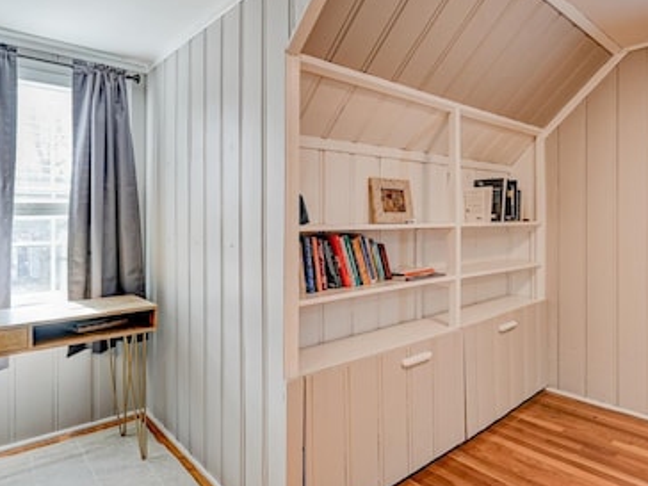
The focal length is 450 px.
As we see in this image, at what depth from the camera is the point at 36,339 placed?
2.22m

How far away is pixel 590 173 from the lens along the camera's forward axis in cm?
277

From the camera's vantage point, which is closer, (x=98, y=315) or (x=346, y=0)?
(x=346, y=0)

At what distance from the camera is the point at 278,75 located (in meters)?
1.70

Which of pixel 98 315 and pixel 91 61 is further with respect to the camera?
pixel 91 61

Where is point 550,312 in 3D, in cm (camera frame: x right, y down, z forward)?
(162, 49, 305)

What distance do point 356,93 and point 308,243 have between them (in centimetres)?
71

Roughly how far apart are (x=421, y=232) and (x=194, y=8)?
1.58m

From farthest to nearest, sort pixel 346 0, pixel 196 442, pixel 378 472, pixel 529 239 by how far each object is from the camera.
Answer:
pixel 529 239
pixel 196 442
pixel 378 472
pixel 346 0

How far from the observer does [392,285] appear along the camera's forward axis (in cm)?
211

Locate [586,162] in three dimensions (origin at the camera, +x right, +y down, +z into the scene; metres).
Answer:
(1.74, -0.53, 2.78)

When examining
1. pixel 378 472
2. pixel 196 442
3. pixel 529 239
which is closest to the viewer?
pixel 378 472

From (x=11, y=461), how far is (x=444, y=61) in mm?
2936

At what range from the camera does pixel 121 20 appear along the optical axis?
7.53ft

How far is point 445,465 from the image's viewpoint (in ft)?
7.36

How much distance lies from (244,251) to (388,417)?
0.97m

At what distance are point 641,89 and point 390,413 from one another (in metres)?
2.39

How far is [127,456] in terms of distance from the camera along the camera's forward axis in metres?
2.53

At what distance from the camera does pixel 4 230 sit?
2.52m

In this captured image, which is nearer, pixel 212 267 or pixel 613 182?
pixel 212 267

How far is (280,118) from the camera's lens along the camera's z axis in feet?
5.53

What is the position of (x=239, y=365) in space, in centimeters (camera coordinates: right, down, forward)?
(-34, 52, 200)

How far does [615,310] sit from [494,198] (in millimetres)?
1061
